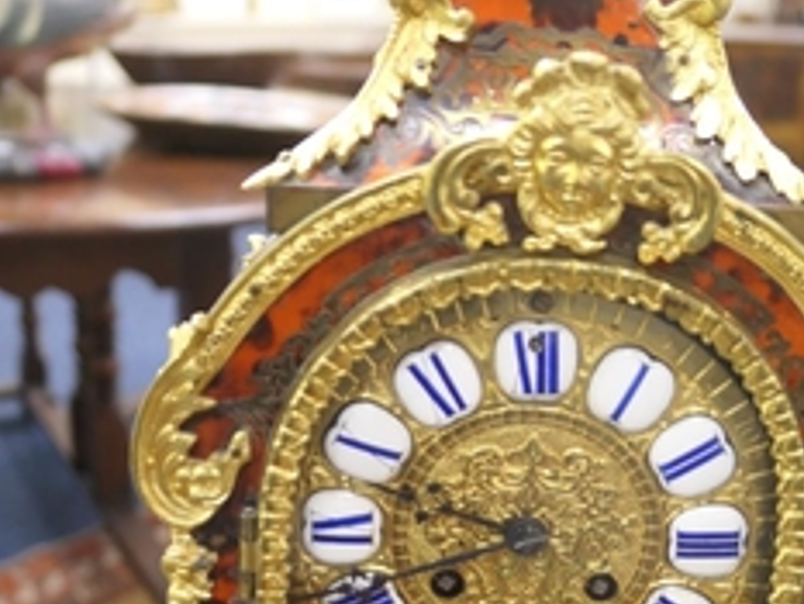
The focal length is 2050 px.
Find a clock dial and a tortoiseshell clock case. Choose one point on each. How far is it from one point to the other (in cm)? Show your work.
Clock dial: pixel (526, 509), depth: about 63.1 cm
Tortoiseshell clock case: pixel (529, 574), depth: about 63.8 cm
Offset in the image plane: about 2.1 cm
Depth offset = 63.8 - 63.1 = 0.7 cm
Distance = sqrt(offset in the image plane^2 + depth offset^2) = sqrt(2.1^2 + 0.7^2) = 2.2 cm
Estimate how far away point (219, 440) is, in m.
0.622
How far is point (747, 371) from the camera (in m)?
0.618
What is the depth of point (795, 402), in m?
0.621
